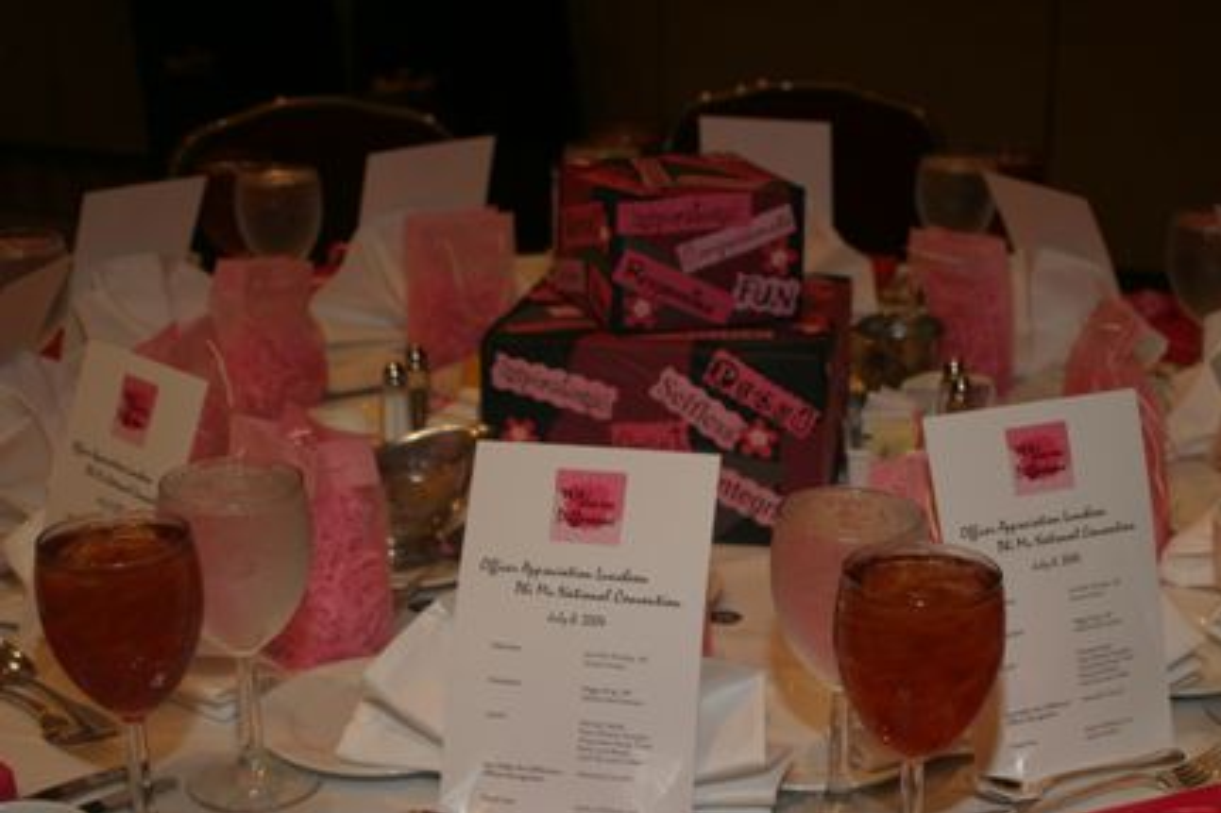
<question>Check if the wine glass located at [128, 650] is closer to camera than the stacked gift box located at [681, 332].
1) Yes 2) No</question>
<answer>1</answer>
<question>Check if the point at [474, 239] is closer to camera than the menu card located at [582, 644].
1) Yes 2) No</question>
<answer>2</answer>
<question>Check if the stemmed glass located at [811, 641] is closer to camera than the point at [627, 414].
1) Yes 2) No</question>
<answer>1</answer>
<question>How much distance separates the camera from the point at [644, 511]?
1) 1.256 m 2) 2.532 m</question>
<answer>1</answer>
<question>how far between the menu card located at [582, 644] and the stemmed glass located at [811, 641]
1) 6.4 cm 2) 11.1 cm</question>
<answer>2</answer>
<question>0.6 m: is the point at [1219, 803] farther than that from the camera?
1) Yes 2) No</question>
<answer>1</answer>
